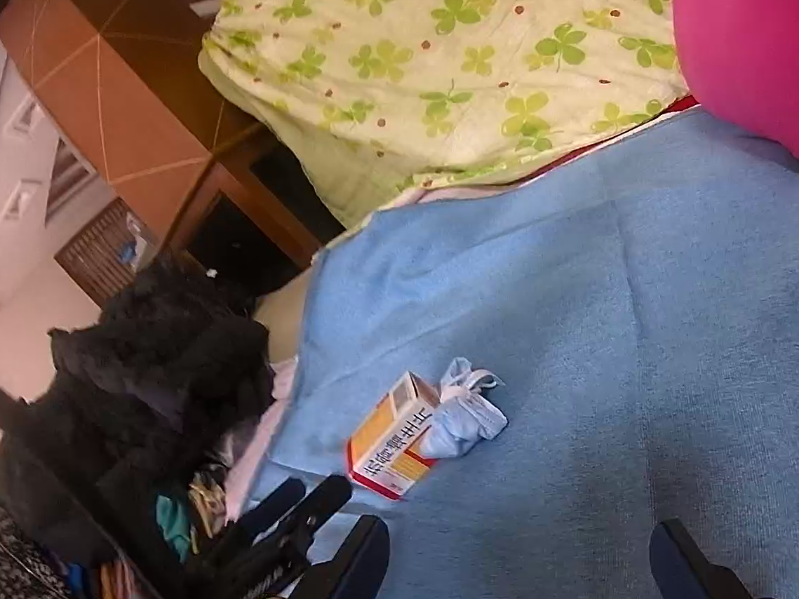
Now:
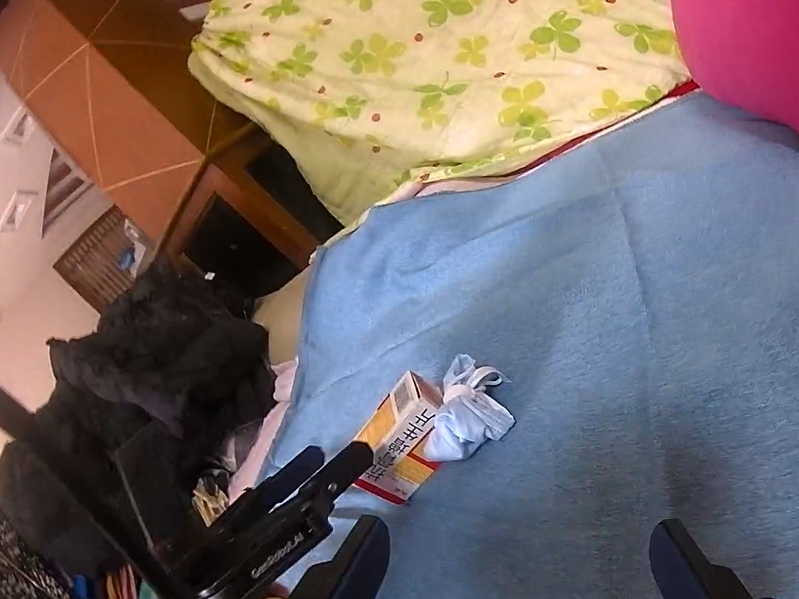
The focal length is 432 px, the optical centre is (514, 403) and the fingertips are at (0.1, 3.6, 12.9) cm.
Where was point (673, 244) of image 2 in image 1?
[664, 257]
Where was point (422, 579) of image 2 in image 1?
[417, 572]
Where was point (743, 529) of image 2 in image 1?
[720, 526]
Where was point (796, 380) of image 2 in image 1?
[774, 388]
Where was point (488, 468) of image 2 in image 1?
[482, 466]
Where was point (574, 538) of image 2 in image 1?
[562, 532]
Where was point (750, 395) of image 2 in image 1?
[730, 401]
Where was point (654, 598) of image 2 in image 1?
[636, 589]
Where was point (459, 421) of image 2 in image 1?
[455, 420]
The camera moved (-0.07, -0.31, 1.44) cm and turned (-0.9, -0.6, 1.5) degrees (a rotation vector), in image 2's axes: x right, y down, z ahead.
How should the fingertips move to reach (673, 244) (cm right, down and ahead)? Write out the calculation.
In image 1: (664, 257)
Lens distortion: too large to triangulate
Estimated depth ≈ 27.1 cm
Right of the camera ≈ 11.0 cm
Down from the camera ≈ -11.1 cm
From the fingertips = (right, down, depth) - fingertips = (11.0, -11.1, 27.1) - (0.1, 3.6, 12.9) = (10.9, -14.7, 14.2) cm
Would closing now pinch that exact spot? no
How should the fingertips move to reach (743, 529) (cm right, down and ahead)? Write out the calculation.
In image 1: (720, 526)
Lens distortion: too large to triangulate
Estimated depth ≈ 15.2 cm
Right of the camera ≈ 9.3 cm
Down from the camera ≈ 5.1 cm
From the fingertips = (right, down, depth) - fingertips = (9.3, 5.1, 15.2) - (0.1, 3.6, 12.9) = (9.2, 1.5, 2.3) cm
Would closing now pinch that exact spot? no
